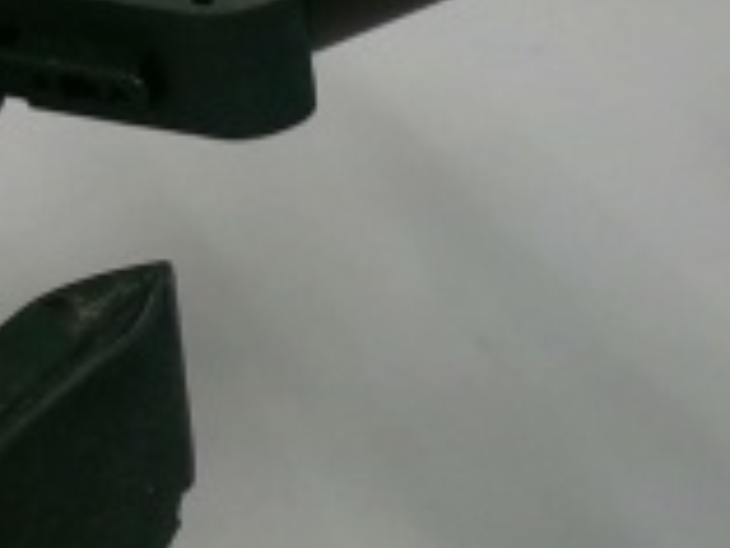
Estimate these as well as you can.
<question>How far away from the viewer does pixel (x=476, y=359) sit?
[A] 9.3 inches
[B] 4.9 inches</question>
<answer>[A] 9.3 inches</answer>
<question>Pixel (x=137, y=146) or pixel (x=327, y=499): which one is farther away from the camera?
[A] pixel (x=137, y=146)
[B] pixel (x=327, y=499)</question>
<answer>[A] pixel (x=137, y=146)</answer>
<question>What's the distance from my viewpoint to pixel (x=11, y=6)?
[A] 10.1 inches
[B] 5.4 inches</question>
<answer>[B] 5.4 inches</answer>
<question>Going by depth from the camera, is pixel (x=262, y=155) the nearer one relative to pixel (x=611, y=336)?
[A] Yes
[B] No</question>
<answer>[B] No</answer>
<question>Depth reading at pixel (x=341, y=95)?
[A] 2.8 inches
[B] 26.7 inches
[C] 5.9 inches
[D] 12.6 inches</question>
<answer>[D] 12.6 inches</answer>
